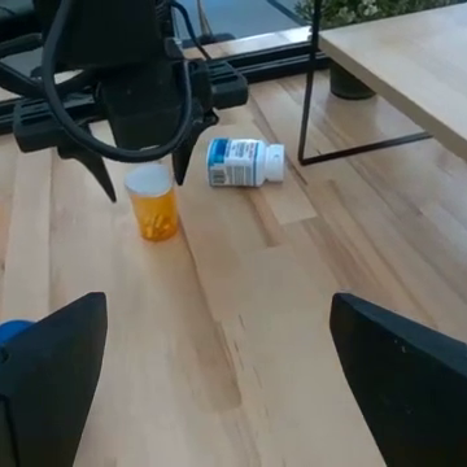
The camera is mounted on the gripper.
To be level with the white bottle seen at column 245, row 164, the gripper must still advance 34.8 cm.
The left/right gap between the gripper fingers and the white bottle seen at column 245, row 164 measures 5.3 cm to the right.
